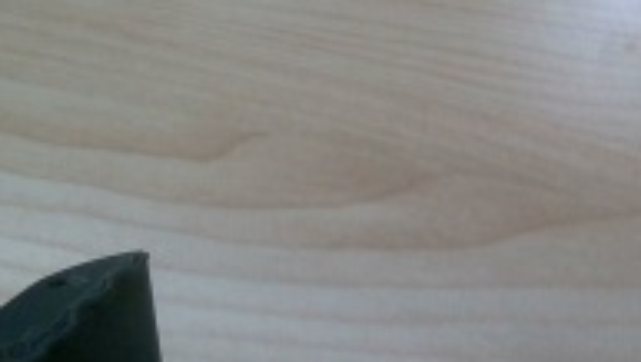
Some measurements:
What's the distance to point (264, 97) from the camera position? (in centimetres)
22.1 cm

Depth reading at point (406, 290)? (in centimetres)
17.8 cm

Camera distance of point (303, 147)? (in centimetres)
20.8 cm

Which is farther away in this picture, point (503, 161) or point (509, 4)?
point (509, 4)

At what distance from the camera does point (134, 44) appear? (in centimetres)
23.9 cm

